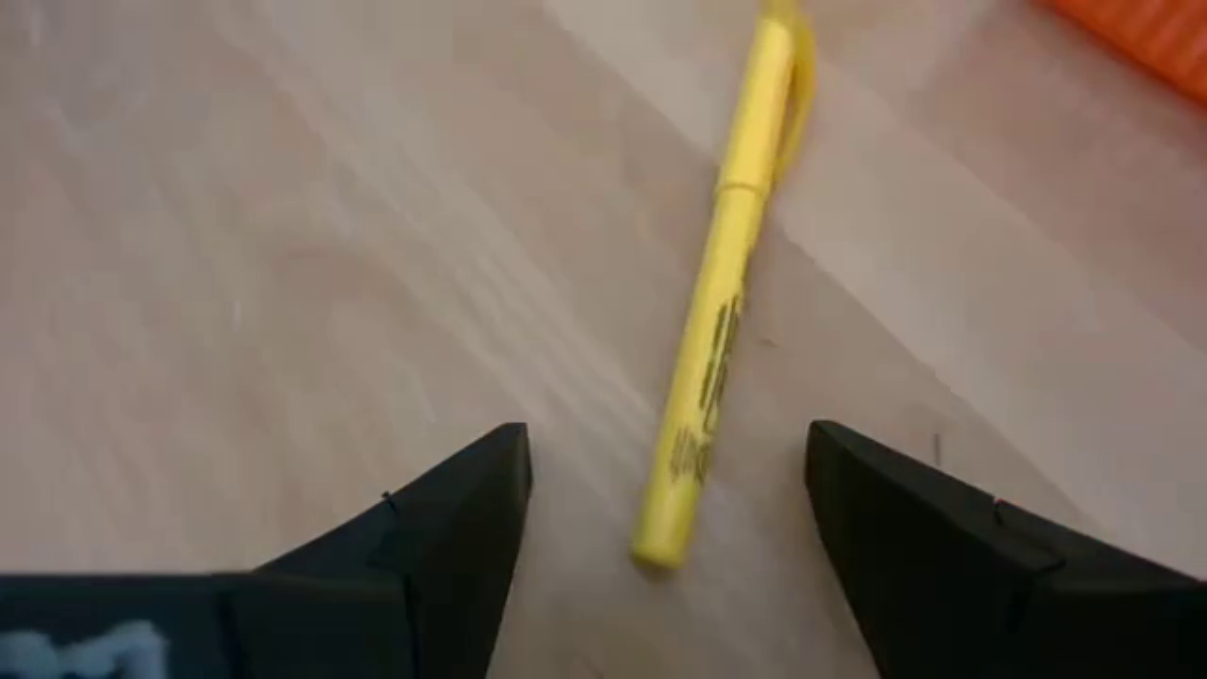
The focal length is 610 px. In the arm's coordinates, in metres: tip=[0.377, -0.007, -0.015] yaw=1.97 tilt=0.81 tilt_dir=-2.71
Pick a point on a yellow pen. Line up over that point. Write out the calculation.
Yellow pen: pixel (723, 323)
Going straight down, the gripper lands at: (665, 443)
Error right in the image ≈ 0.012 m
Error up in the image ≈ 0.022 m
Image right, in the arm's axes = (cos(yaw), sin(yaw)) = (cos(1.97), sin(1.97)) = (-0.389, 0.921)
Image up, in the arm's axes = (-sin(yaw), cos(yaw)) = (-0.921, -0.389)
Move = error right · image right + error up · image up = 0.012 · (-0.389, 0.921) + 0.022 · (-0.921, -0.389) = (-0.025, 0.002) m
New position = tip + move = (0.377, -0.007) + (-0.025, 0.002) = (0.352, -0.005) m
Length of the move = √((-0.025)² + 0.002²) = 0.025 m
Lined up before moving (within 0.02 m)? 0.025 ≥ 0.02, so no
